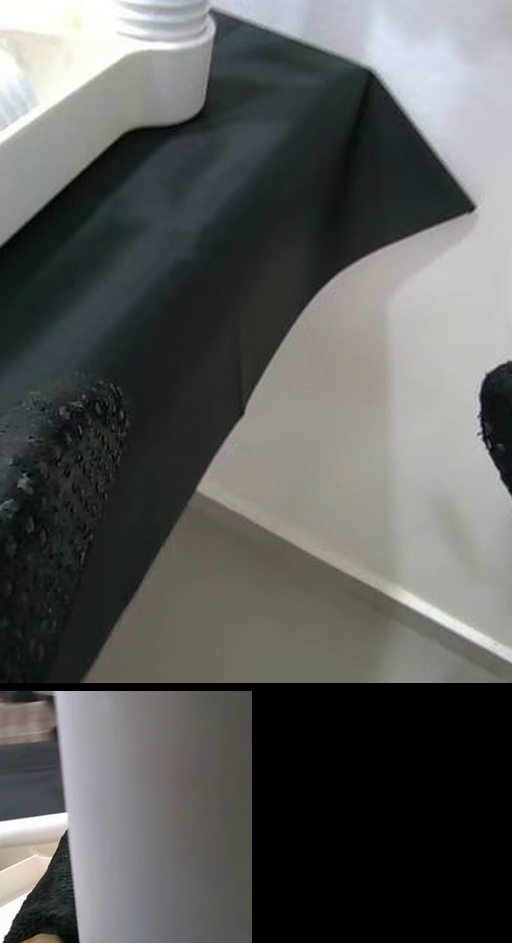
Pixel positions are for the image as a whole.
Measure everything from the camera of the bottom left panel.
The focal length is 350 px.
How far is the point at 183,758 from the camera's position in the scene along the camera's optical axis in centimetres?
4.3

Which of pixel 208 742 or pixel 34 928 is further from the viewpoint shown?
pixel 34 928

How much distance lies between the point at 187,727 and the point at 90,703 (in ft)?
0.05

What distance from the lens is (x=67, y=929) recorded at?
0.07 meters

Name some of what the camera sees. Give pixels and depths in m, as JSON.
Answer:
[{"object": "leg", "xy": [220, 806], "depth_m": 0.044}]

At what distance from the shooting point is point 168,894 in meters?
0.05

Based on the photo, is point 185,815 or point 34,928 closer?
point 185,815

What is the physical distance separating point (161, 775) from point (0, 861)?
31.1 centimetres

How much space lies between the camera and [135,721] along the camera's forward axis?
43mm

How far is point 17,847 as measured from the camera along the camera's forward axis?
1.106ft

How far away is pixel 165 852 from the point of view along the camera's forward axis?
49mm

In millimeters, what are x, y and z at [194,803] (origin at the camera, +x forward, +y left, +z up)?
(45, -9, 2)

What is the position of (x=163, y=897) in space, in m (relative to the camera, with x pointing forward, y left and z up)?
(0.053, -0.006, -0.012)

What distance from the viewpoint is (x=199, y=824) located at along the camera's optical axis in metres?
0.05

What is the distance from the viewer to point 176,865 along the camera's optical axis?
0.05 metres
